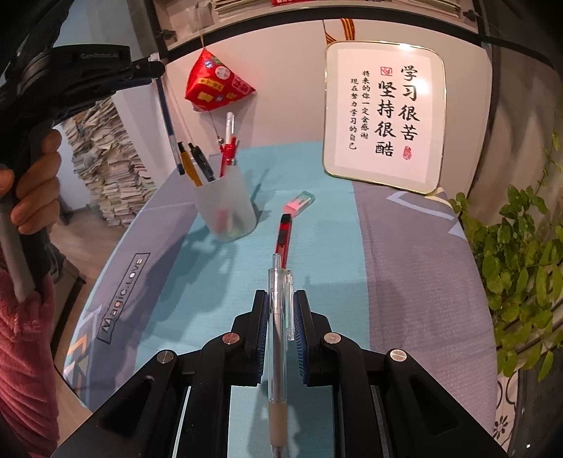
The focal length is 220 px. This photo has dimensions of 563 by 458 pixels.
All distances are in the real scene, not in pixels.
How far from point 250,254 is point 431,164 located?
0.29 meters

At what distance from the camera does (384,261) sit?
0.723ft

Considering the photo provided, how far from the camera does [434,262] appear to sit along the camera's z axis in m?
0.20

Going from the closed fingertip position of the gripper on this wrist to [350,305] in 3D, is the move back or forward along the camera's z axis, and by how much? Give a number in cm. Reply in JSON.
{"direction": "forward", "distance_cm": 6.8}

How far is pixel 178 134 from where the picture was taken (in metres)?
0.65

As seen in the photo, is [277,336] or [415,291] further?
[415,291]

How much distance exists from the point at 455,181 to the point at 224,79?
2.745ft

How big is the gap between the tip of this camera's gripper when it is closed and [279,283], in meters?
0.01

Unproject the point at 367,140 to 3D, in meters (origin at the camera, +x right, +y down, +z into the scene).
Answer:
(0.132, -0.151, 0.284)

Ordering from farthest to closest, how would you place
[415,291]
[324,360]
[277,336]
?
1. [415,291]
2. [277,336]
3. [324,360]

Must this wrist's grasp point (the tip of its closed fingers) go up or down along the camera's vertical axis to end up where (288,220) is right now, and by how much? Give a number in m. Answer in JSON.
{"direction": "up", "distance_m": 0.062}

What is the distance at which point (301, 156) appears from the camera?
402 mm

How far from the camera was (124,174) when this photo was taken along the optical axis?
0.93 meters

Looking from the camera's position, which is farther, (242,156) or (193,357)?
(242,156)

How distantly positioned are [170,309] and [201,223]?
146mm

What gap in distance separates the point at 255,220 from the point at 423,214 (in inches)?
9.26

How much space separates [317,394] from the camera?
5.79 inches

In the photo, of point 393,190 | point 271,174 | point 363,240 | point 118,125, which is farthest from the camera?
point 118,125

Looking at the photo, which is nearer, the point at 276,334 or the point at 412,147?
the point at 276,334

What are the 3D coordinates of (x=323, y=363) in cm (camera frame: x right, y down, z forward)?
(1.6, 4.5, 7.0)

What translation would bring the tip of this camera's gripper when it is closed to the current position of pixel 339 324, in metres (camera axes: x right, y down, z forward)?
(0.054, 0.042, 0.057)

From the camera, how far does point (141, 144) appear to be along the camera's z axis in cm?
66.1

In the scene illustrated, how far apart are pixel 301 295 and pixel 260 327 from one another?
3.5 cm

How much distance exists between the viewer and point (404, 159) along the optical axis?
266 mm

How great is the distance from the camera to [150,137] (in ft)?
2.08

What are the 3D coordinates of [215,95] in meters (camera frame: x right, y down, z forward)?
(-0.170, -0.380, 0.459)

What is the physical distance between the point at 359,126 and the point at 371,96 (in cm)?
5.5
